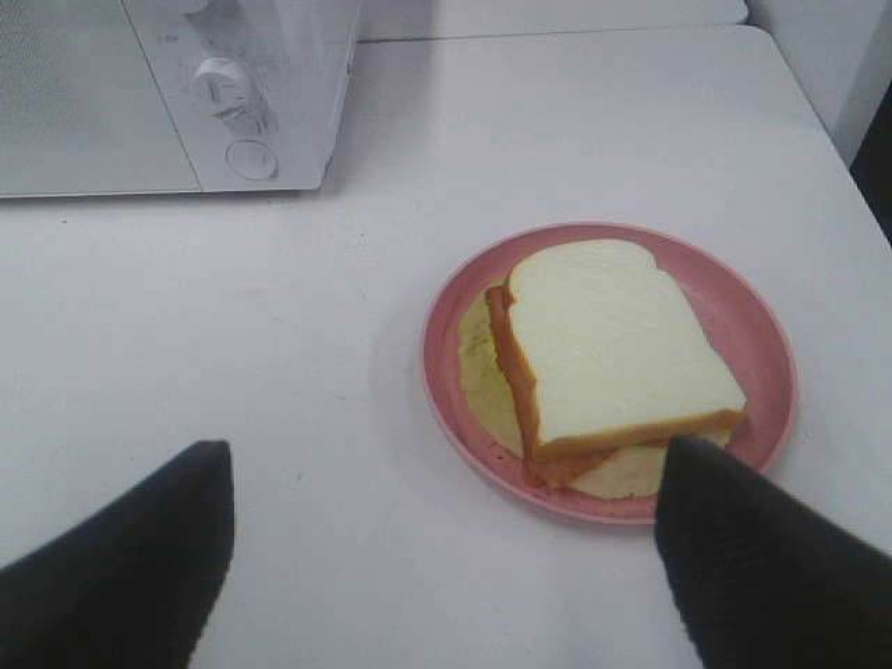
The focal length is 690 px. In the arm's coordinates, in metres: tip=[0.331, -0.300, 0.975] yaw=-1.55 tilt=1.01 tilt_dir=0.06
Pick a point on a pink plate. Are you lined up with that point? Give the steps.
Pink plate: pixel (443, 350)
Spot straight below the gripper: below the image
Offset right in the image ≈ -0.010 m
Offset up in the image ≈ 0.185 m
Image right, in the arm's axes = (cos(yaw), sin(yaw)) = (cos(-1.55), sin(-1.55)) = (0.021, -1.000)
Image up, in the arm's axes = (-sin(yaw), cos(yaw)) = (1.000, 0.021)
Move = offset right · image right + offset up · image up = -0.010 · (0.021, -1.000) + 0.185 · (1.000, 0.021) = (0.185, 0.014) m
Target = tip + move = (0.331, -0.300) + (0.185, 0.014) = (0.516, -0.286) m
Distance to move = √(0.185² + 0.014²) = 0.186 m
Lined up (within 0.02 m)? 0.186 ≥ 0.02, so no
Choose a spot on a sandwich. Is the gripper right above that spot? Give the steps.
Sandwich: pixel (612, 342)
Spot straight below the gripper: below the image
Offset right in the image ≈ 0.083 m
Offset up in the image ≈ 0.162 m
Image right, in the arm's axes = (cos(yaw), sin(yaw)) = (cos(-1.55), sin(-1.55)) = (0.021, -1.000)
Image up, in the arm's axes = (-sin(yaw), cos(yaw)) = (1.000, 0.021)
Move = offset right · image right + offset up · image up = 0.083 · (0.021, -1.000) + 0.162 · (1.000, 0.021) = (0.164, -0.080) m
Target = tip + move = (0.331, -0.300) + (0.164, -0.080) = (0.495, -0.380) m
Distance to move = √(0.164² + (-0.080)²) = 0.182 m
Lined up (within 0.02 m)? 0.182 ≥ 0.02, so no
